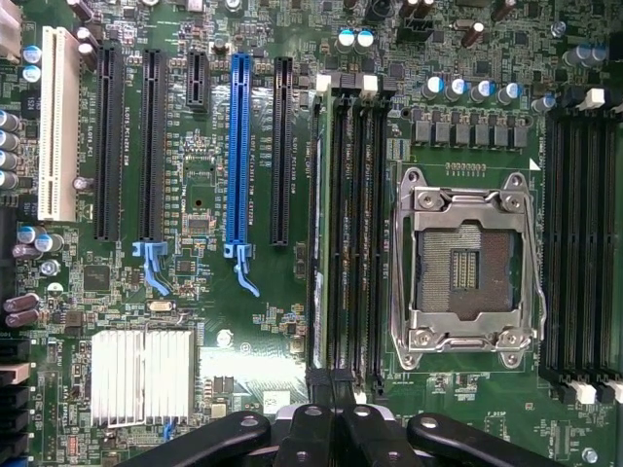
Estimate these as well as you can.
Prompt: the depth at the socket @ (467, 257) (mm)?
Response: 197

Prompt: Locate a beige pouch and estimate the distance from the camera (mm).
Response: Can't see any beige pouch

